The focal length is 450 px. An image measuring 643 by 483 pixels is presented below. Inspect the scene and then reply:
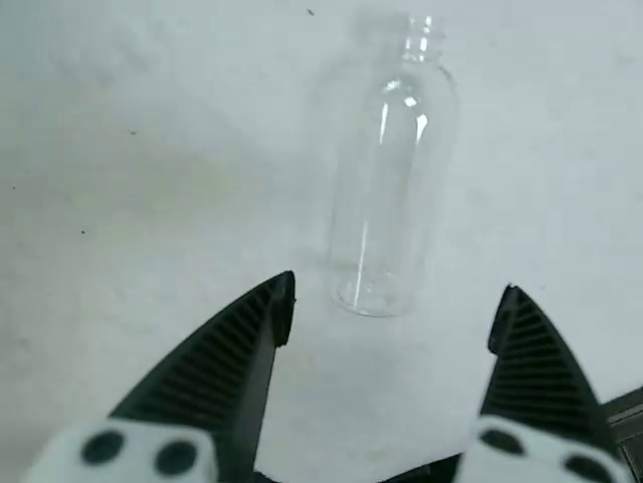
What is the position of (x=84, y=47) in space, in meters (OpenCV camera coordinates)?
(-0.098, -0.077, 0.180)

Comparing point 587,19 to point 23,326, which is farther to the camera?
point 23,326

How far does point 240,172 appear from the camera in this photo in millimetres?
197

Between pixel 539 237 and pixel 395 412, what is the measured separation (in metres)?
0.12

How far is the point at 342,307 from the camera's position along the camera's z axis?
22.0 cm

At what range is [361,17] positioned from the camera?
0.577 ft

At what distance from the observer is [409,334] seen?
8.86 inches

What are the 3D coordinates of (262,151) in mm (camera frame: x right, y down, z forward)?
(-29, -39, 194)

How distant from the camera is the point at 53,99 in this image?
0.614ft

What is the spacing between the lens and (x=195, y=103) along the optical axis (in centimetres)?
18.7

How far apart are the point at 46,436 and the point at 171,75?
213mm

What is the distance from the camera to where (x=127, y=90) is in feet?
0.61

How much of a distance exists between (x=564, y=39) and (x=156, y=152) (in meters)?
0.17

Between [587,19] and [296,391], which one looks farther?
[296,391]

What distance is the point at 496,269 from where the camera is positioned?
0.694ft

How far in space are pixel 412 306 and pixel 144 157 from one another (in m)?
0.14

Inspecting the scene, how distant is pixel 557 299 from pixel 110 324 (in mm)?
218

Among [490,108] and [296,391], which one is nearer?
[490,108]

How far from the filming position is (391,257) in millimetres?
210

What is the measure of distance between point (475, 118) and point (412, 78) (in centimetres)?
3.1

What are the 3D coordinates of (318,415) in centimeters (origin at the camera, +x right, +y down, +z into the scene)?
(-0.6, 9.3, 24.4)
